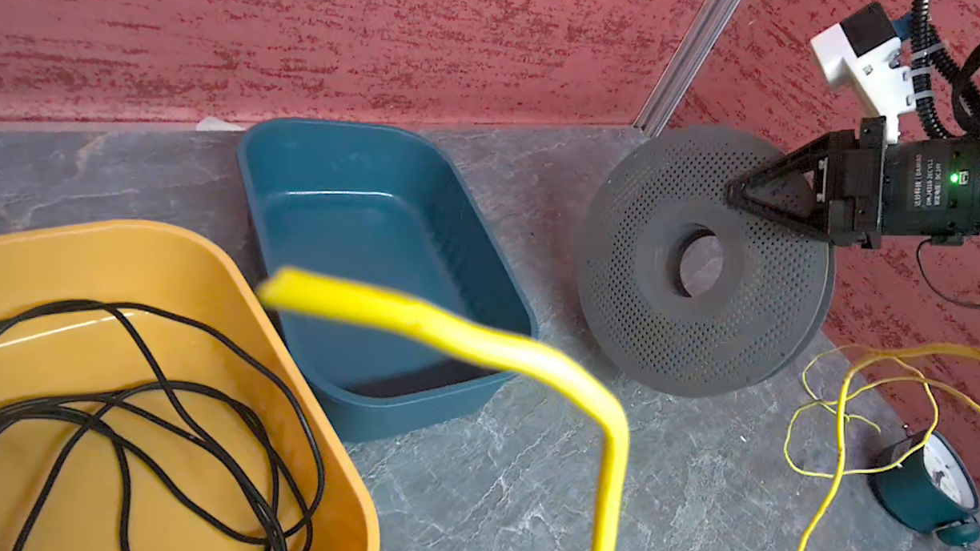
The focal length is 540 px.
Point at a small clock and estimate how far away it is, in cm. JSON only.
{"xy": [928, 496], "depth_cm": 51.2}
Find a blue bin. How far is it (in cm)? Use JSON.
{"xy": [470, 259], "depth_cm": 44.8}
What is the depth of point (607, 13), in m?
0.685
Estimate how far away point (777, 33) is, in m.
0.758
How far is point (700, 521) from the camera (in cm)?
43.3
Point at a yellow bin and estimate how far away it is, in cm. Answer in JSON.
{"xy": [346, 475], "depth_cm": 26.8}
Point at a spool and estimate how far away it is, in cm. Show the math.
Location: (704, 343)
Opposite edges: (633, 150), (761, 381)
Span in the image = sqrt((761 - 633)^2 + (381 - 150)^2) = 264 px
Actual span ≈ 19.0 cm
Depth = focal length * actual span / span in the image = 540 * 19.0 / 264 = 38.9 cm
